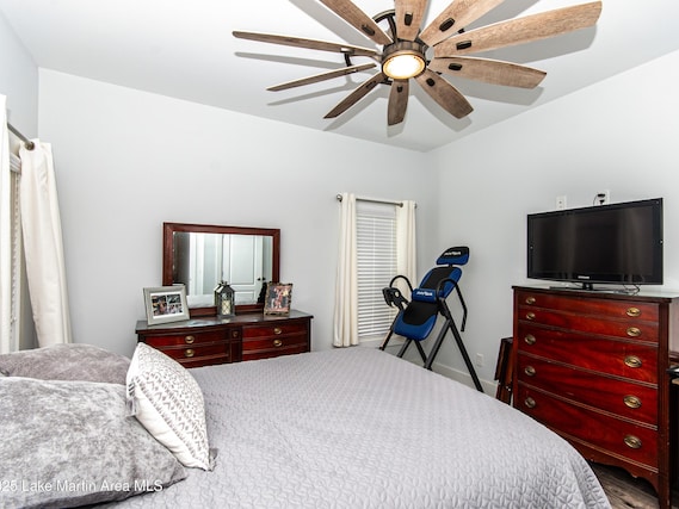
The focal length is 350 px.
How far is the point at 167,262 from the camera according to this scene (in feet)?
9.88

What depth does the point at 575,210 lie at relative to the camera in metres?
2.45

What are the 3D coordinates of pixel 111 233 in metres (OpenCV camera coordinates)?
(-1.79, -0.17, 2.88)

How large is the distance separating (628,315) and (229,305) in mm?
2876

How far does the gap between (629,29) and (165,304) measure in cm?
365

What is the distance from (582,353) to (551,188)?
1473 millimetres

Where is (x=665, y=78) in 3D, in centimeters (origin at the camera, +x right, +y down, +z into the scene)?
(218, -118, 227)

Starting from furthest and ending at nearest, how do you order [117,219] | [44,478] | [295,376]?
[117,219] > [295,376] > [44,478]

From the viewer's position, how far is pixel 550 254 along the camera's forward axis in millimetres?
2627

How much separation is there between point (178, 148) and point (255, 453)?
2.73 m

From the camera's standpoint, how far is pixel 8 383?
3.05 feet

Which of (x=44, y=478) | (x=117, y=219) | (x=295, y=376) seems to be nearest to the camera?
(x=44, y=478)

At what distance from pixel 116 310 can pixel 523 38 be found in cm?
321

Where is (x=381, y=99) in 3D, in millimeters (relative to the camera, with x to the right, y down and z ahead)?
(361, -1317, 2996)

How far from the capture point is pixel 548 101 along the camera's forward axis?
2.99m

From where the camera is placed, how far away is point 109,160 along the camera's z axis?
9.44 ft

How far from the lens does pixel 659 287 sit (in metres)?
2.32

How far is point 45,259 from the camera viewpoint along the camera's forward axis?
2319 mm

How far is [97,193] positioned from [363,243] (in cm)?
245

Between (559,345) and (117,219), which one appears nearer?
(559,345)

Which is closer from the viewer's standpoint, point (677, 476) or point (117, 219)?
point (677, 476)

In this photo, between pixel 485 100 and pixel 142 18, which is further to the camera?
pixel 485 100

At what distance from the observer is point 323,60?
2443mm
